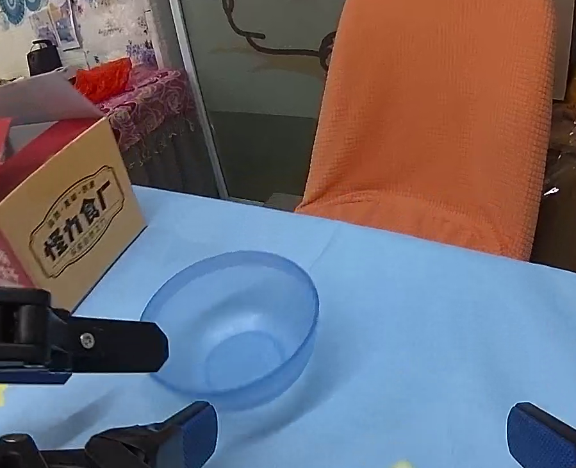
With point (551,406) as zero, what's the depth of point (337,349)?
Approx. 61 millimeters
need distance point (313,99) to point (67,118)
Approx. 1208 millimeters
From where this photo was taken, how far away is point (313,99)?
Approx. 1490 millimeters
Using depth, how far is point (75,401) from point (421,418)?
Approx. 215 millimeters
Tell me which of point (75,401) and point (472,88) sits nearer to the lens.
Point (75,401)
What's the depth to point (67,118)?
Approx. 358 millimeters
What's the z-distance of point (421,418) from the camera?
Approx. 224 millimeters
How far is point (472,88) located from point (551,406)?
Approx. 537 millimeters
